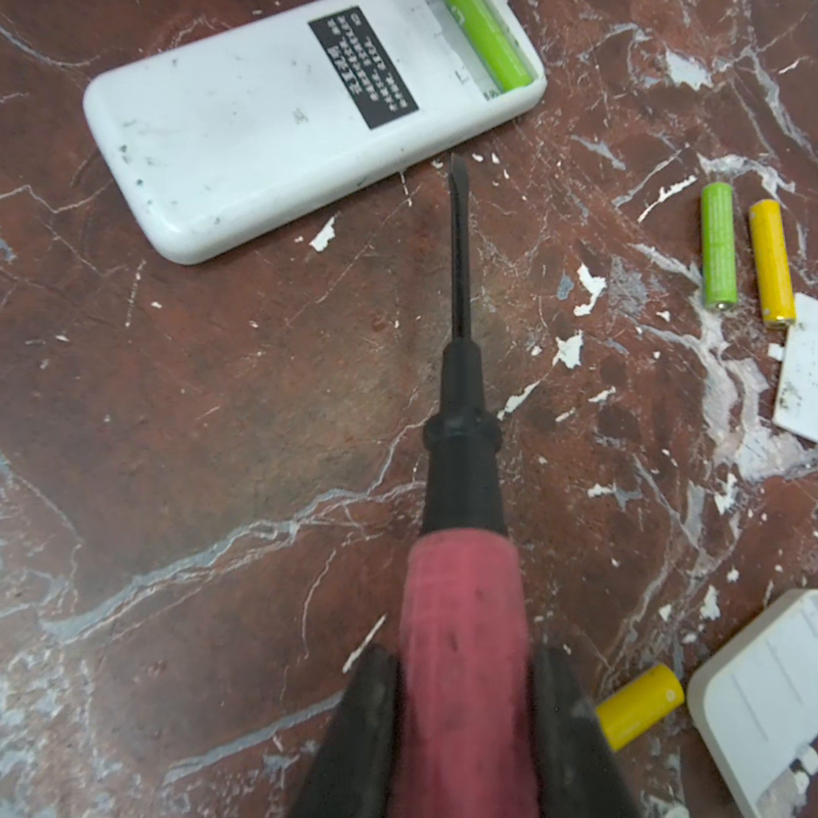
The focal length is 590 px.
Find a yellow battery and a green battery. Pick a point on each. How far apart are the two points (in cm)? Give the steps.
Yellow battery: at (766, 213), depth ~ 21.4 cm
Green battery: at (719, 194), depth ~ 21.1 cm
Difference in the image plane ~ 1.9 cm
Depth difference = 21.4 - 21.1 = 0.3 cm
Total distance = sqrt(difference in the image plane**2 + depth difference**2) = sqrt(1.9**2 + 0.3**2) = 1.9 cm
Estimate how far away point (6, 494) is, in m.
0.142
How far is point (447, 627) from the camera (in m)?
0.087
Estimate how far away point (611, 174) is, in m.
0.212
